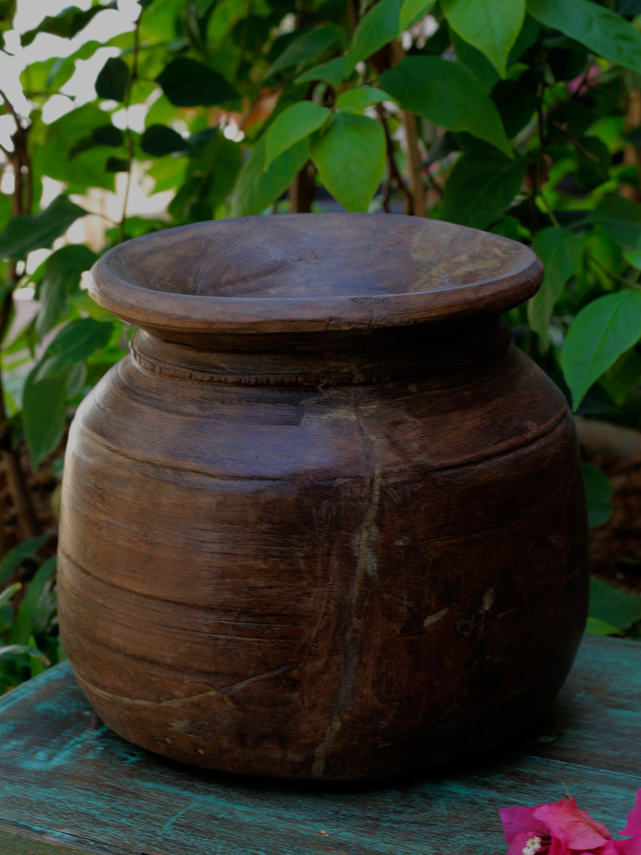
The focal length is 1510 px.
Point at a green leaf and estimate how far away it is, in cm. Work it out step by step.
Location: (446, 98)
Edge pixels: (392, 68), (511, 149)
Size in pixels = sqrt((511 - 392)^2 + (149 - 68)^2) = 144 px
Physical size: about 8.0 cm
Depth = focal length * physical size / size in pixels = 1510 * 8.0 / 144 = 83.9 cm
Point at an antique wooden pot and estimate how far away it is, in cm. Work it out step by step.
Location: (320, 500)
Edge pixels: (316, 218), (328, 778)
Size in pixels = sqrt((328 - 316)^2 + (778 - 218)^2) = 560 px
Physical size: about 24.7 cm
Depth = focal length * physical size / size in pixels = 1510 * 24.7 / 560 = 66.6 cm
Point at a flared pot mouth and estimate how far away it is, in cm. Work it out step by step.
Location: (311, 276)
Edge pixels: (89, 282), (540, 265)
Size in pixels = sqrt((540 - 89)^2 + (282 - 265)^2) = 451 px
Physical size: about 23.0 cm
Depth = focal length * physical size / size in pixels = 1510 * 23.0 / 451 = 77.0 cm
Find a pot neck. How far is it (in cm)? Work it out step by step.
Location: (328, 354)
Edge pixels: (136, 361), (508, 346)
Size in pixels = sqrt((508 - 136)^2 + (361 - 346)^2) = 372 px
Physical size: about 16.4 cm
Depth = focal length * physical size / size in pixels = 1510 * 16.4 / 372 = 66.6 cm
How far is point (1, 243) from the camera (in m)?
0.965
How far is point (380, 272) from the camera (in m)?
0.796
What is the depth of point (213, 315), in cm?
64.7
